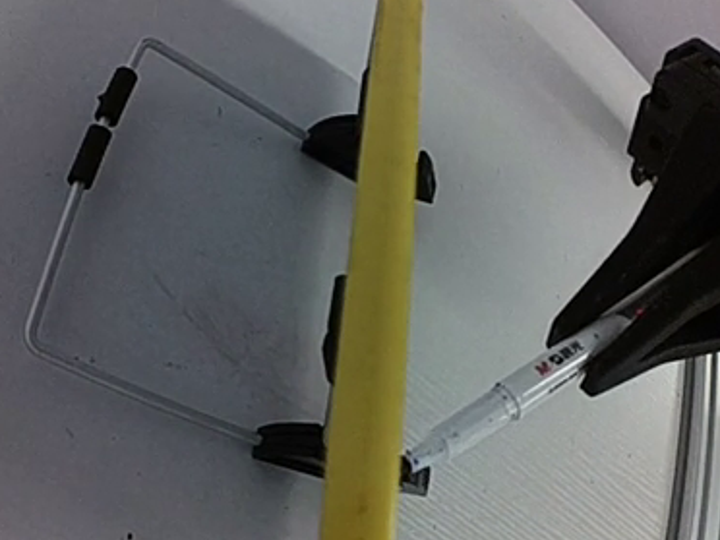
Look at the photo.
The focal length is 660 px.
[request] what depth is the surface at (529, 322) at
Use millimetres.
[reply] Roughly 381 mm.
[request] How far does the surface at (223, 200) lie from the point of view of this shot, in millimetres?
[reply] Around 293 mm.
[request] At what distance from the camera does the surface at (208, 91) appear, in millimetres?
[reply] 314 mm, roughly.
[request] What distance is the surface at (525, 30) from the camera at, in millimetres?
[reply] Depth: 551 mm.
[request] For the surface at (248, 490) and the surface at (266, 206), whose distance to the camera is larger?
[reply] I'd go with the surface at (266, 206).
